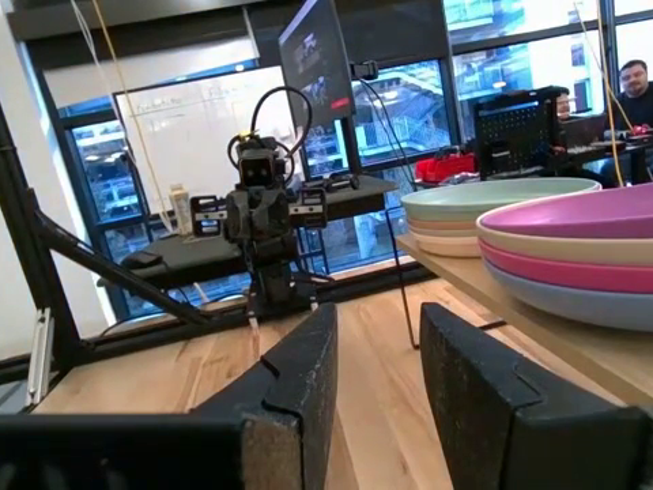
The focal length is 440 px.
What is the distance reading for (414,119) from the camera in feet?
11.530

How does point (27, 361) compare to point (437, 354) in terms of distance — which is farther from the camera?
point (27, 361)

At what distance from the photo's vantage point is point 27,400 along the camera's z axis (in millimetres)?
648

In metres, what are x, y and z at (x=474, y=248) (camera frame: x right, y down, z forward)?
(0.132, 0.003, 0.390)

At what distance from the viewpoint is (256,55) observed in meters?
3.330

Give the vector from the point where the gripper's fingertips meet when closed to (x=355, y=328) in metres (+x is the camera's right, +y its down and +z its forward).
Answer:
(0.031, 0.107, 0.554)

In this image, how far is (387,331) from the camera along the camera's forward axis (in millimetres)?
630

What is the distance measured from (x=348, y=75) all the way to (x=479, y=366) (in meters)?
1.088

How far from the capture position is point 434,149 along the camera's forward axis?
356.7 cm

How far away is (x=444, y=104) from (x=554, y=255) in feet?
11.862

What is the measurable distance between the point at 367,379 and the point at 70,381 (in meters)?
0.484

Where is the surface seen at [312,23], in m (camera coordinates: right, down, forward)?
(-0.038, -0.606, 1.207)

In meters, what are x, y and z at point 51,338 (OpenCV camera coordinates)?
(-0.440, 0.149, 0.713)

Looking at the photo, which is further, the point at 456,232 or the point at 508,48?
the point at 508,48

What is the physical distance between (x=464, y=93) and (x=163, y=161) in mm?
2385

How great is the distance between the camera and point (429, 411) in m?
0.431

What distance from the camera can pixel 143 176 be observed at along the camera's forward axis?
3.197 meters

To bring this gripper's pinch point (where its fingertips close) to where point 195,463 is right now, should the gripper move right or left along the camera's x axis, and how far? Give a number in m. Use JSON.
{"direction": "left", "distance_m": 0.025}

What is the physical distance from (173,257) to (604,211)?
3.481ft

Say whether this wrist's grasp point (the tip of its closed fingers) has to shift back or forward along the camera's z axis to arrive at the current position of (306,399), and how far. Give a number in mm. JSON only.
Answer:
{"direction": "back", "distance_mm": 48}

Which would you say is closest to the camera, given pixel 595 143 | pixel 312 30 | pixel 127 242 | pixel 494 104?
pixel 312 30

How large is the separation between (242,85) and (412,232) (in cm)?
309.3

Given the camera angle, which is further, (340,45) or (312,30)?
(312,30)

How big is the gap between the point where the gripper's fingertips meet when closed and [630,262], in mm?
136

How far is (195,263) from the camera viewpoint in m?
1.107

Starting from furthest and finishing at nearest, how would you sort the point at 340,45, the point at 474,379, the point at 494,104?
the point at 494,104 > the point at 340,45 > the point at 474,379

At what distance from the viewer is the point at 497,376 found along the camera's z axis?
6.8 cm
